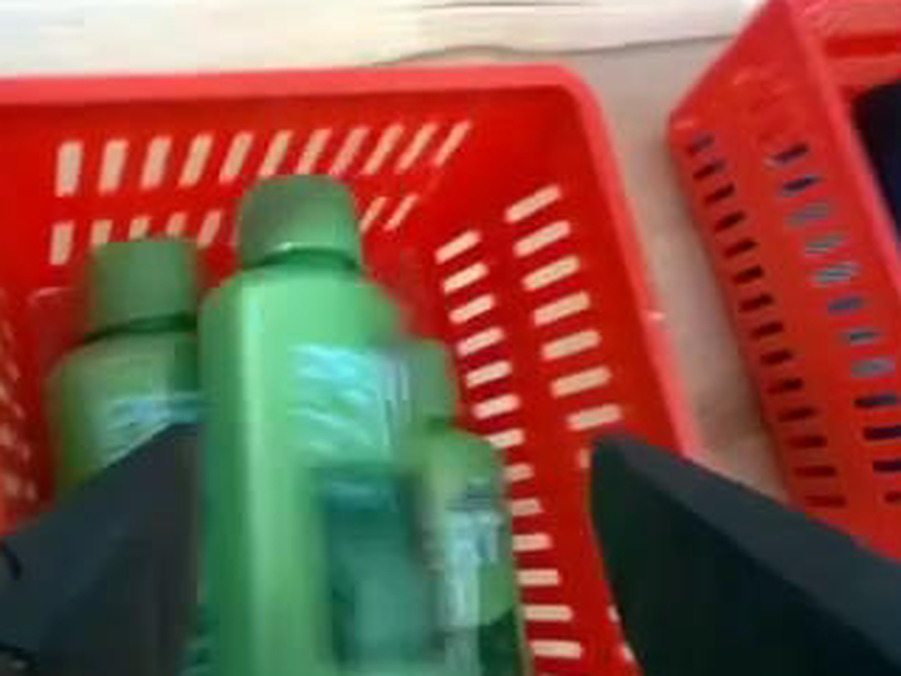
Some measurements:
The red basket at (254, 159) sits 6.9cm from the gripper's fingertips.
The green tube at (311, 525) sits 3.5cm from the gripper's fingertips.
